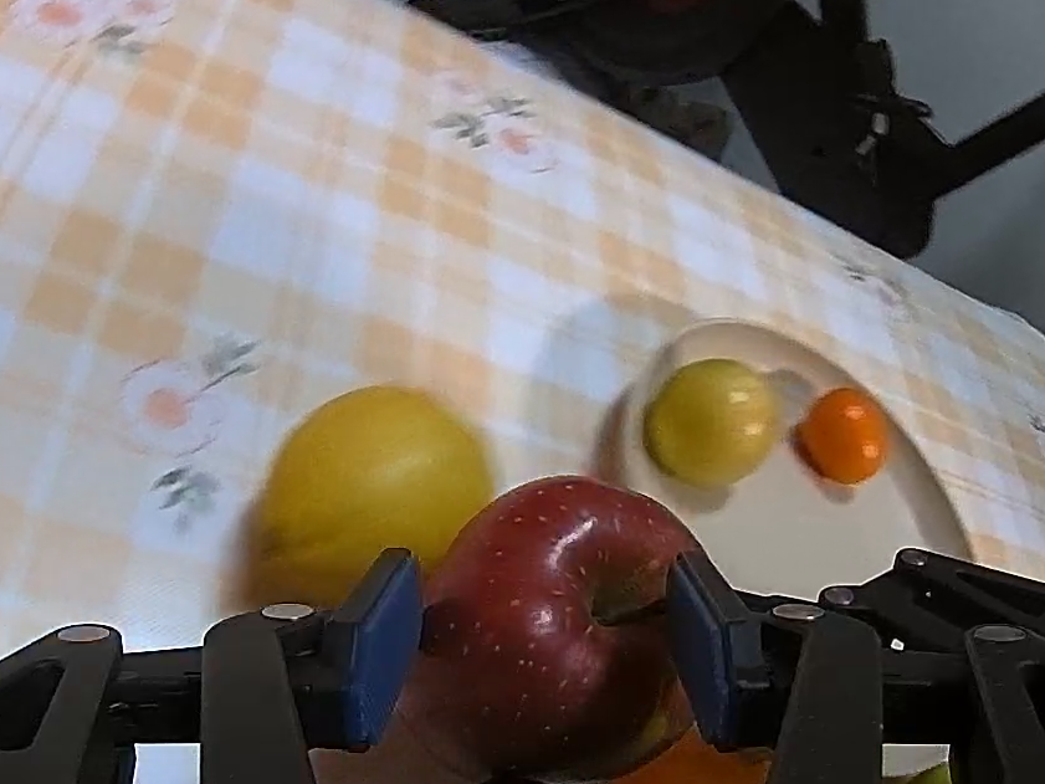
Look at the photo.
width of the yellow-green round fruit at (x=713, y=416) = 4.9 cm
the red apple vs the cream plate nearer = the red apple
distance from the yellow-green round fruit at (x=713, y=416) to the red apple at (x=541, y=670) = 19.5 cm
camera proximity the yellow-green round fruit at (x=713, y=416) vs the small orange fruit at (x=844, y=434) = the yellow-green round fruit
